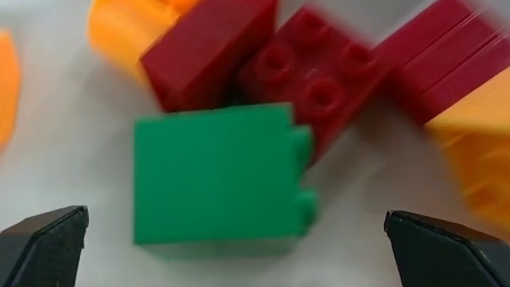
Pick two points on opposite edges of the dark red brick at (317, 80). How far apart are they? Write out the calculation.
Physical size ≈ 3.1 cm
Endpoints: (271, 40), (356, 114)
Size in pixels = √((356 - 271)² + (114 - 40)²) = 113 px
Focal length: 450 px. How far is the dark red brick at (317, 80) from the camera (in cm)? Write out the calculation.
Distance from the camera = focal length × physical size / size in pixels = 450 × 3.1 / 113 = 12.3 cm
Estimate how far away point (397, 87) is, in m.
0.122
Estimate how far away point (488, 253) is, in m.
0.073
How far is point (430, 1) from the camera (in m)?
0.131
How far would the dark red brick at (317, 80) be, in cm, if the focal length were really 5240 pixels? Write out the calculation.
Distance from the camera = focal length × physical size / size in pixels = 5240 × 3.1 / 113 = 143.8 cm
